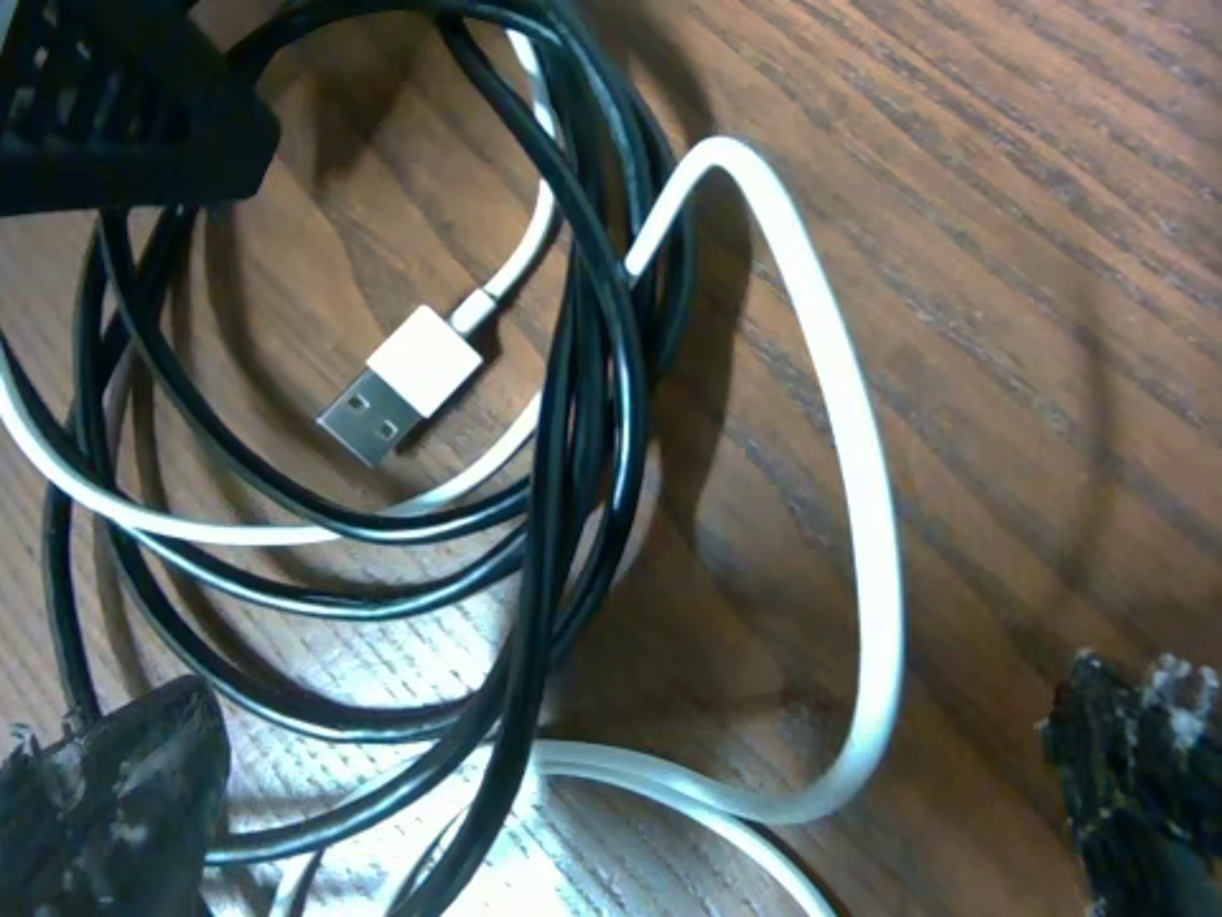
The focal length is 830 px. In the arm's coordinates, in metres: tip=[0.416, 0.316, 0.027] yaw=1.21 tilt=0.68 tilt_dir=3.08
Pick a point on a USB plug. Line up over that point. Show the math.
USB plug: at (426, 360)
Going straight down, the gripper lands at: (666, 731)
Offset right in the picture ≈ -0.040 m
Offset up in the picture ≈ 0.060 m
Picture right, in the arm's axes = (cos(yaw), sin(yaw)) = (cos(1.21), sin(1.21)) = (0.353, 0.936)
Picture up, in the arm's axes = (-sin(yaw), cos(yaw)) = (-0.936, 0.353)
Move = offset right × picture right + offset up × picture up = -0.040 × (0.353, 0.936) + 0.060 × (-0.936, 0.353) = (-0.070, -0.016) m
New position = tip + move = (0.416, 0.316) + (-0.070, -0.016) = (0.346, 0.300) m
Distance to move = √((-0.070)² + (-0.016)²) = 0.072 m
Lined up to begin with (within 0.02 m)? 0.072 ≥ 0.02, so no
